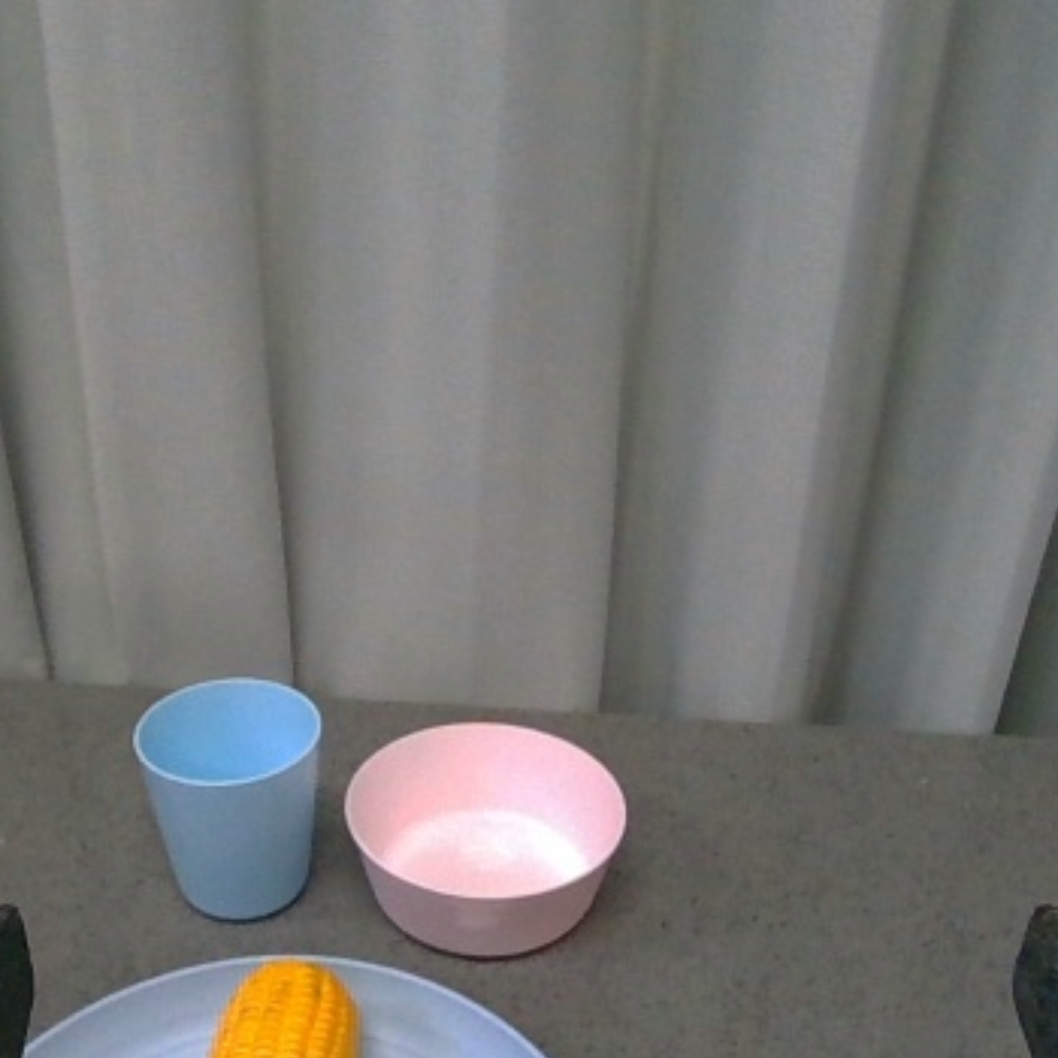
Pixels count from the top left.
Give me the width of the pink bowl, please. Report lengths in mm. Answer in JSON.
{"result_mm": 113}
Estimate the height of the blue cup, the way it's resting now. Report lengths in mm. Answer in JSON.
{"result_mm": 82}
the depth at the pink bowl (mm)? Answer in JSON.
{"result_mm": 556}
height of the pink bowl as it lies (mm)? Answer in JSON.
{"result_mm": 43}
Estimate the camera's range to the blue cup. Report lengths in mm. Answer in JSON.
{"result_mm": 537}
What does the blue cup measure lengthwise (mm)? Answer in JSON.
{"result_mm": 101}
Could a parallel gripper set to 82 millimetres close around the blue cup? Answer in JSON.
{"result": true}
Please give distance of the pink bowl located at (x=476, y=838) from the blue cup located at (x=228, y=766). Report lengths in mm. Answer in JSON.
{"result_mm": 118}
